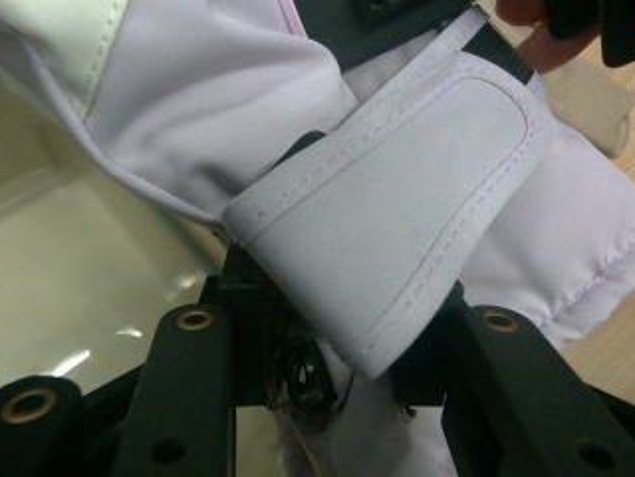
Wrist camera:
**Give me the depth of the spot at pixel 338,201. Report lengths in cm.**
7.7 cm

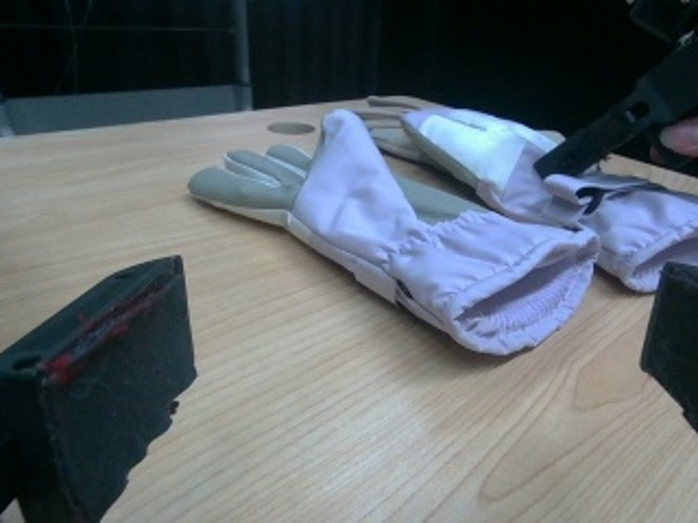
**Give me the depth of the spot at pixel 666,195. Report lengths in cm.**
26.6 cm

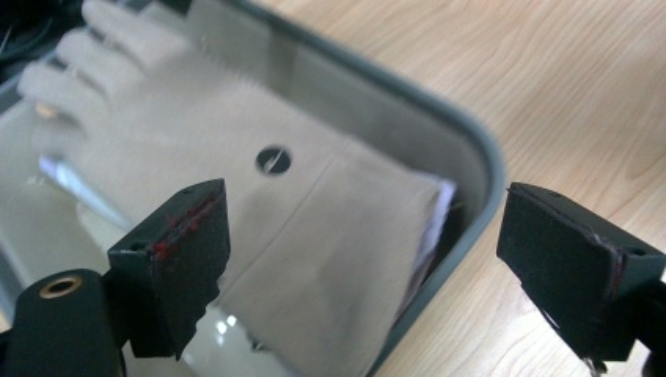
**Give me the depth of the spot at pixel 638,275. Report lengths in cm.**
6.2 cm

